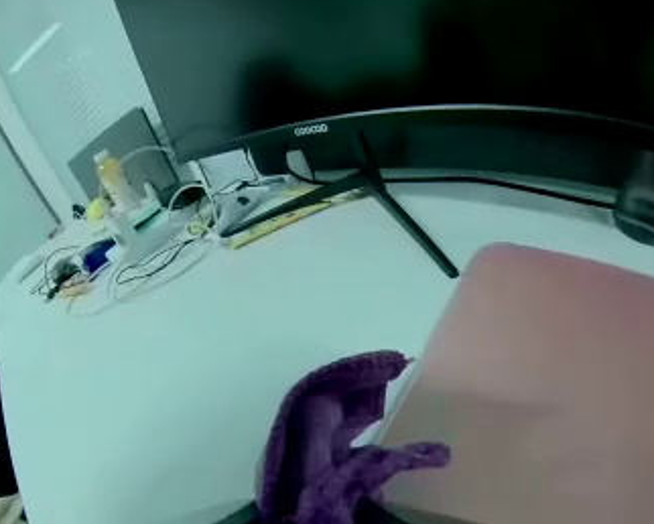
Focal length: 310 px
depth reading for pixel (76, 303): 45 cm.
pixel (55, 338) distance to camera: 37 cm.
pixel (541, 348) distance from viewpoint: 17 cm.
